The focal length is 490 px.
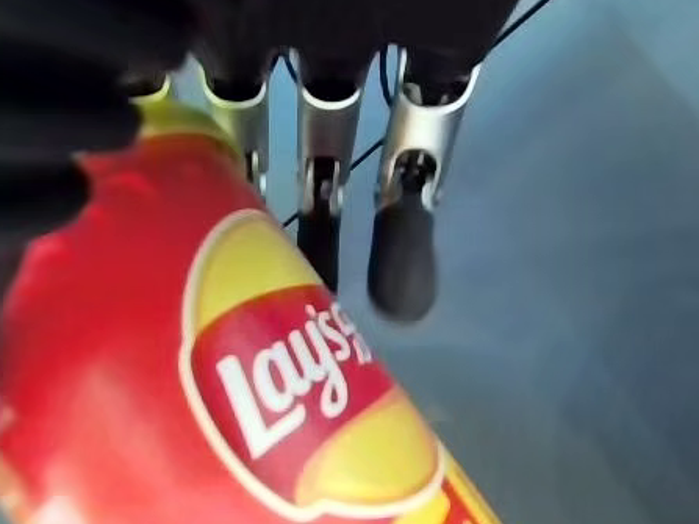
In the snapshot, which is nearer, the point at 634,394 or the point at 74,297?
the point at 74,297

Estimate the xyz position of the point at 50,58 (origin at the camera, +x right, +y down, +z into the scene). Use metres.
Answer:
(-0.028, -0.019, 0.045)

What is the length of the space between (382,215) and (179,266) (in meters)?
0.06

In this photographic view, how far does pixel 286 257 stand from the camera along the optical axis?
8.9cm

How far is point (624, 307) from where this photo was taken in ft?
0.67

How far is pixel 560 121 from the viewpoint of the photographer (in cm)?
20.4

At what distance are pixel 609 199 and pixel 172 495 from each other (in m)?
0.19

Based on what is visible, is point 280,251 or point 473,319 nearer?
point 280,251

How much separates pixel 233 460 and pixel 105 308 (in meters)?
0.03

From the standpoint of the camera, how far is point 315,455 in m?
0.07

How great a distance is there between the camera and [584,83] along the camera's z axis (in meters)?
0.20

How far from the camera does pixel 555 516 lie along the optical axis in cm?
21.7

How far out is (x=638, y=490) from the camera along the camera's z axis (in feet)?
0.69

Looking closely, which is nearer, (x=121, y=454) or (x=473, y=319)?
(x=121, y=454)

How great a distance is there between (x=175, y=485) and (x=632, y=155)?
0.20 meters

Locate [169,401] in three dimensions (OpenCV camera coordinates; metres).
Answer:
(-0.025, 0.019, 0.065)

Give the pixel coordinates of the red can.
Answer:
(272, 429)

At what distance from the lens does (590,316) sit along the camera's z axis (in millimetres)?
208
